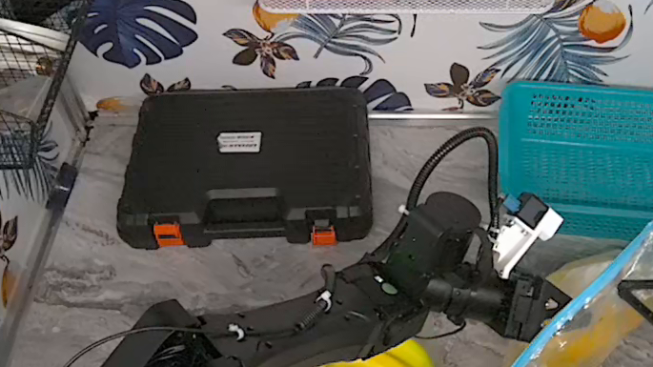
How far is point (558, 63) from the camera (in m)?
1.20
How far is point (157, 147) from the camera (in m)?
1.10
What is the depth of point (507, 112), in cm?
113.5
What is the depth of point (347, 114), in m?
1.14
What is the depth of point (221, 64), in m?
1.20
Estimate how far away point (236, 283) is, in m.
1.04
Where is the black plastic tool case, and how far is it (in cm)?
(251, 164), 109.1 cm
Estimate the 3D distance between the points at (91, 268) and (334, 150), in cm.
39.9
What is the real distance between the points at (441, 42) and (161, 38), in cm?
45.6
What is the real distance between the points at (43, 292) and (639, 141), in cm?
96.3
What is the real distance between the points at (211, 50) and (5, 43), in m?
0.40
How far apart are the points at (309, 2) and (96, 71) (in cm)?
48.6
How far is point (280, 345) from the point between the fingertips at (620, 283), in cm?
40.7
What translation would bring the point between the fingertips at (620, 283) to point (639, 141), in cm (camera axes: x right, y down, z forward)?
17.2, -18.8, 41.9
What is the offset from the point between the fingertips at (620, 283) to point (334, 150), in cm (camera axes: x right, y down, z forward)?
-33.2, -16.7, 32.0
